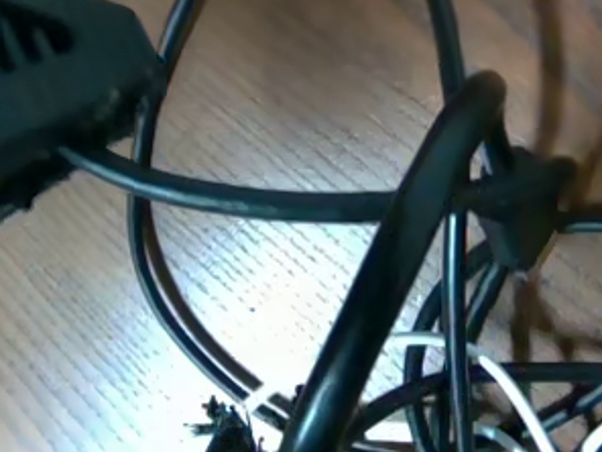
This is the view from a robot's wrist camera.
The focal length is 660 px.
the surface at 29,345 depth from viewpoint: 224 mm
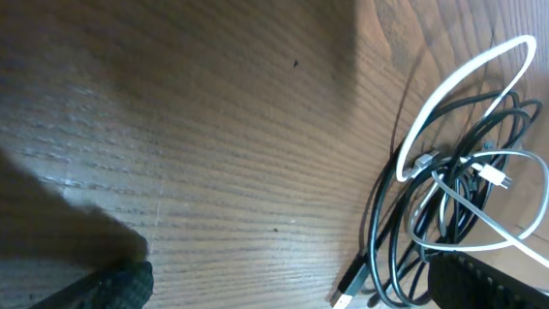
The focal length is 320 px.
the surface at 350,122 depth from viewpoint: 142 mm
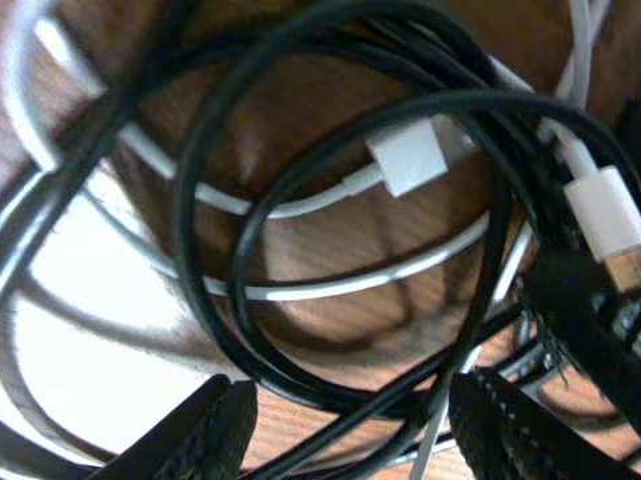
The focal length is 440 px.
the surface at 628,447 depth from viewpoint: 182 mm
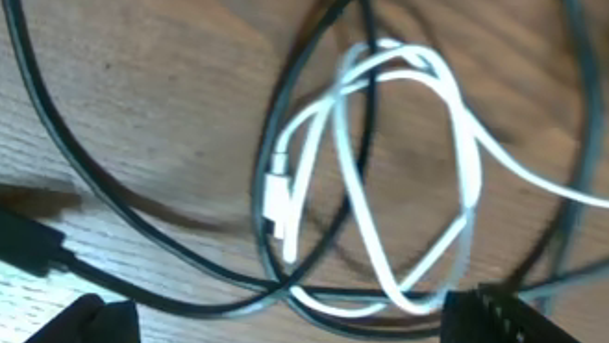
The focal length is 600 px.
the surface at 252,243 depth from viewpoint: 232 mm
